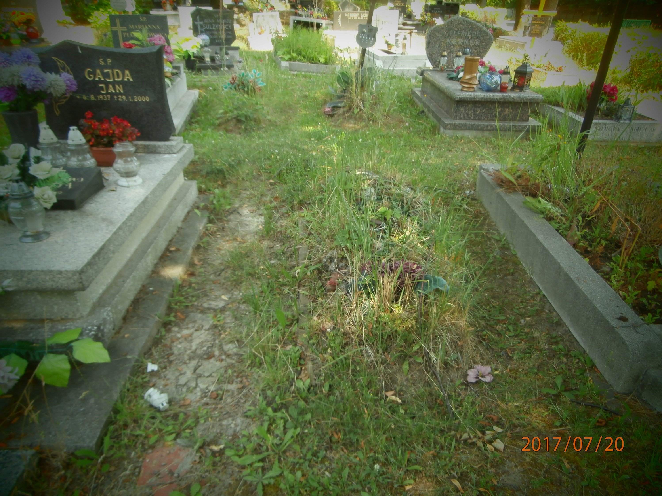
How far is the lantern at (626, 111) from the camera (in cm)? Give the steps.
Edge pixels: (629, 97), (623, 122)
True size ≈ 24.8 cm
Size in pixels = √((629 − 623)² + (122 − 97)²) = 26 px
Focal length ≈ 460 px
Distance = focal length × true size / size in pixels = 460 × 24.8 / 26 = 438.8 cm
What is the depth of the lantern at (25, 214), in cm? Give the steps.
Edge pixels: (13, 181), (39, 240)
True size ≈ 27.0 cm
Size in pixels = √((39 − 13)² + (240 − 181)²) = 64 px
Distance = focal length × true size / size in pixels = 460 × 27.0 / 64 = 194.1 cm
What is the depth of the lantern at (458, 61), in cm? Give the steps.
Edge pixels: (459, 51), (456, 68)
True size ≈ 22.9 cm
Size in pixels = √((459 − 456)² + (68 − 51)²) = 17 px
Distance = focal length × true size / size in pixels = 460 × 22.9 / 17 = 619.6 cm
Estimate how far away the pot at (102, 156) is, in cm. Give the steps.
Edge pixels: (92, 155), (115, 155)
True size ≈ 12.9 cm
Size in pixels = 115 − 92 = 23 px
Distance = focal length × true size / size in pixels = 460 × 12.9 / 23 = 258.0 cm
